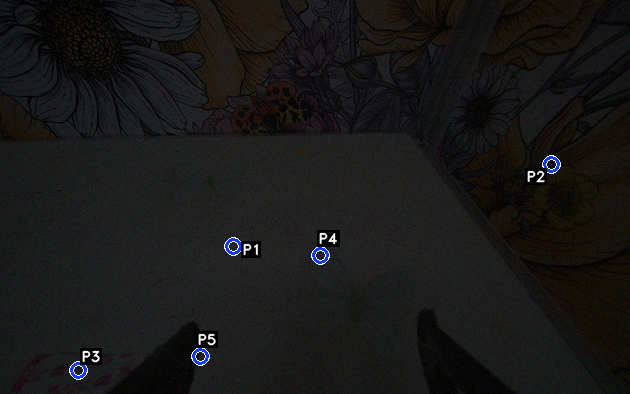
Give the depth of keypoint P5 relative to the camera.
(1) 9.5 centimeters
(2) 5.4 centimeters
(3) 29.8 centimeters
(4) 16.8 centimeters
(4)
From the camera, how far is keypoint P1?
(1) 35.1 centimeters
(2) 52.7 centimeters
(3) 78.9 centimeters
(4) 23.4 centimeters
(4)
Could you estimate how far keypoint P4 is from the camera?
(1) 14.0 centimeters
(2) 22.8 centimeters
(2)
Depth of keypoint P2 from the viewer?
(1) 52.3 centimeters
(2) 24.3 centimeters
(2)
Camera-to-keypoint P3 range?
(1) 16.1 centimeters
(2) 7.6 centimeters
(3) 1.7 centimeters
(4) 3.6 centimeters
(1)
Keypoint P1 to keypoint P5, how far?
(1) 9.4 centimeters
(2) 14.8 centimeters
(1)
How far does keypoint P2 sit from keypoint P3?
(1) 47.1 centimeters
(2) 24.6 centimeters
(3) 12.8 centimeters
(1)
